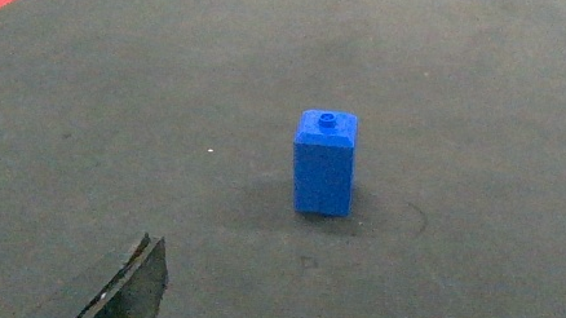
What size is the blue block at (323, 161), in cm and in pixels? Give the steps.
True size ≈ 8.3 cm
Endpoints: (319, 214), (327, 111)
Size in pixels = sqrt((327 - 319)^2 + (214 - 111)^2) = 103 px
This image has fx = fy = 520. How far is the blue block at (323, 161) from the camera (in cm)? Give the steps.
Distance = focal length * true size / size in pixels = 520 * 8.3 / 103 = 41.9 cm
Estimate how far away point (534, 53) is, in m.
0.74
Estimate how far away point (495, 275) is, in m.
0.37
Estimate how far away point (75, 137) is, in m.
0.51
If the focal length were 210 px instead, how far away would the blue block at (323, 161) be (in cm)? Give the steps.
Distance = focal length * true size / size in pixels = 210 * 8.3 / 103 = 16.9 cm
